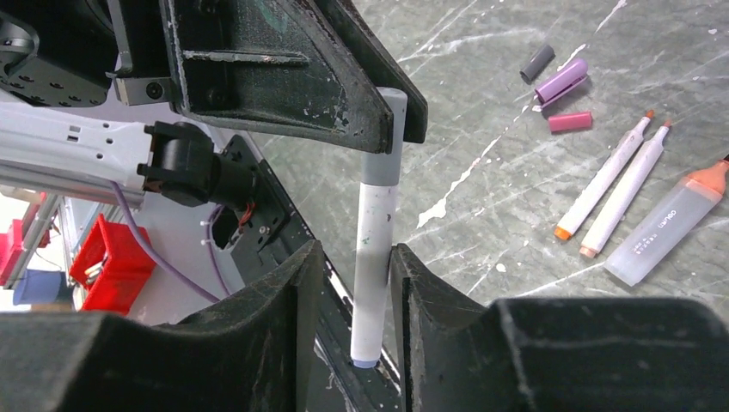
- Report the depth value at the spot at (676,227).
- 0.240 metres
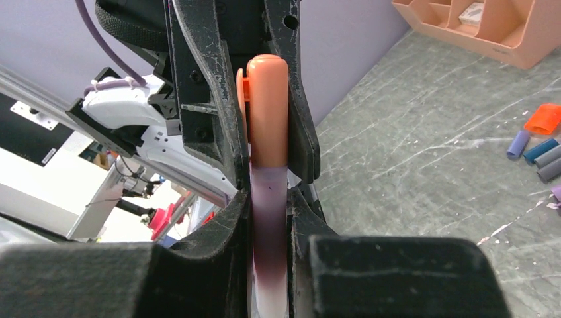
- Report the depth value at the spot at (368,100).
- 0.644 metres
